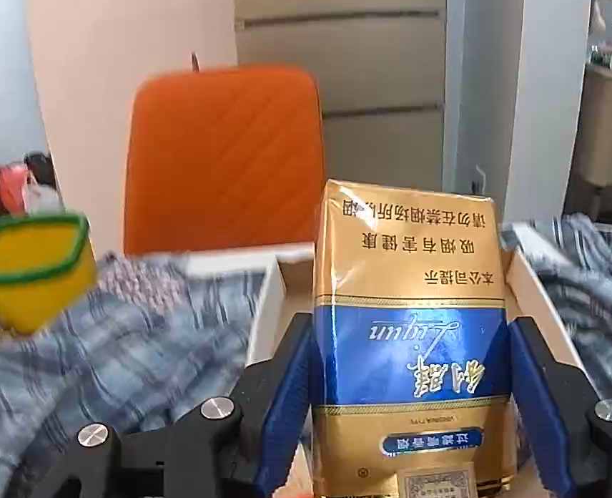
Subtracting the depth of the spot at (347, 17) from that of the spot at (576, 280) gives -56.1 centimeters.
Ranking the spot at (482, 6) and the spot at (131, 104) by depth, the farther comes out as the spot at (131, 104).
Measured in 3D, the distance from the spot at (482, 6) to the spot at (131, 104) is 128.4 centimeters.
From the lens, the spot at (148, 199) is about 72.7 centimeters away.
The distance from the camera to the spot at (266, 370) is 9.8 centimeters.
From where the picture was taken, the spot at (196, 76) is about 66.0 centimeters away.
